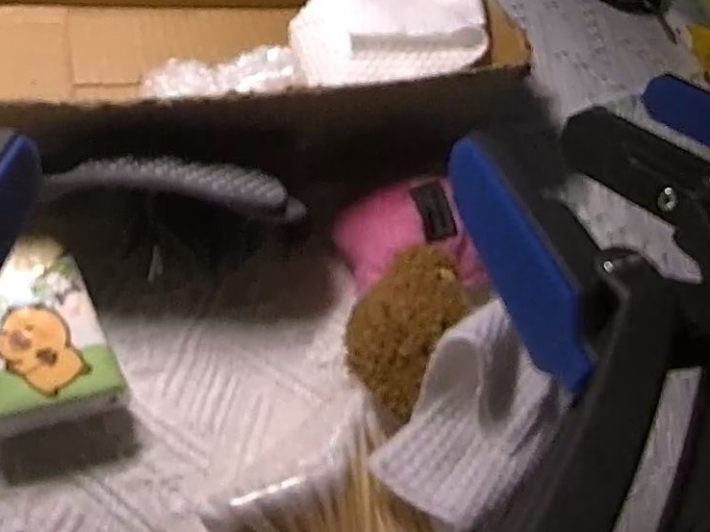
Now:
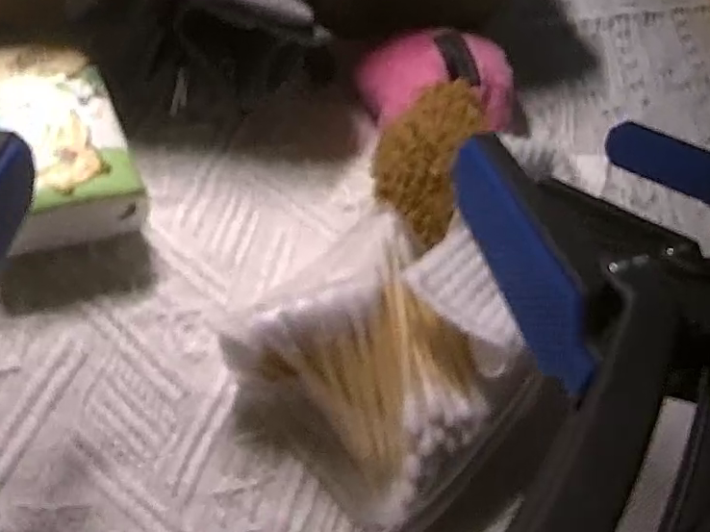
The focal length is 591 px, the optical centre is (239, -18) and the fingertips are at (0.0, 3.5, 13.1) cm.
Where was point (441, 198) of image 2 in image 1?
[409, 373]
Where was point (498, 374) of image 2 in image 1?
out of view
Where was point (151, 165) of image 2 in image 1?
[131, 338]
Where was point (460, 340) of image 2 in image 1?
[418, 515]
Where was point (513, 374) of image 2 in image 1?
out of view
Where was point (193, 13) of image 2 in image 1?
[165, 196]
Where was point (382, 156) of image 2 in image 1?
[354, 331]
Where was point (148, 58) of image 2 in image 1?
[123, 240]
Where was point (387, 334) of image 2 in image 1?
[352, 508]
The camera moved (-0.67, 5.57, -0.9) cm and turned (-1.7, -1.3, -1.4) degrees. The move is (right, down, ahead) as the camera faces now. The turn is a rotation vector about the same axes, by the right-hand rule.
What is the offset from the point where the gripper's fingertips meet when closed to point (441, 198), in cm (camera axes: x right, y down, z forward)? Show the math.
Same point in image 1: (409, 373)
Lens distortion: too large to triangulate
Depth by eye: about 16.1 cm
Right of the camera: about 6.0 cm
Down from the camera: about 6.5 cm
Offset = (right, down, depth) - fingertips = (6.0, 6.5, 16.1) - (0.0, 3.5, 13.1) = (6.0, 3.0, 3.0) cm
Between the fingers? no
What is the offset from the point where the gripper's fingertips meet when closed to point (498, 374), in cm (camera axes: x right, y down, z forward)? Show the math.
Same point in image 1: out of view, so can't triangulate
Depth by eye: about 11.1 cm
Right of the camera: about 6.4 cm
Down from the camera: about 9.6 cm
Offset = (right, down, depth) - fingertips = (6.4, 9.6, 11.1) - (0.0, 3.5, 13.1) = (6.4, 6.1, -2.0) cm
Between the fingers? no
